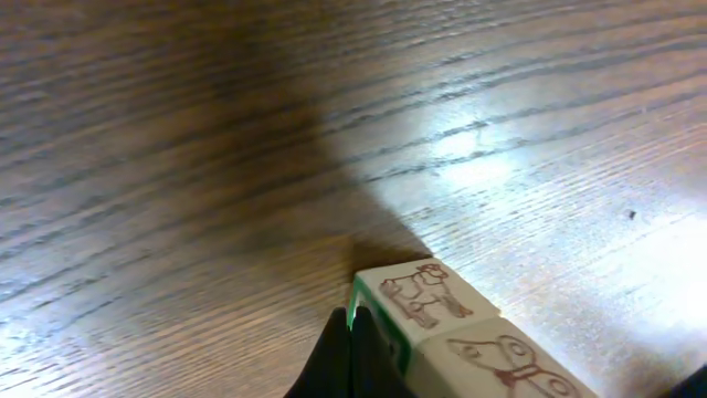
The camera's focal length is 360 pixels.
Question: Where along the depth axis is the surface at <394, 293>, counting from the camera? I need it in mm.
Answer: It's about 97 millimeters away.

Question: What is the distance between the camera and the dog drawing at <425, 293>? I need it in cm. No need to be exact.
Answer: Close to 10 centimeters.

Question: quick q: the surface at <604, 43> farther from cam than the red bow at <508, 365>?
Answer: Yes

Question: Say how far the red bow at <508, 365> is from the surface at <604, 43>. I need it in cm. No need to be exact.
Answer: roughly 10 centimeters

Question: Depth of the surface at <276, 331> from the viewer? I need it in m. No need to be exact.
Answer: I'd estimate 0.10 meters.

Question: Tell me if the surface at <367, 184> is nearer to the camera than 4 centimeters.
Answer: No

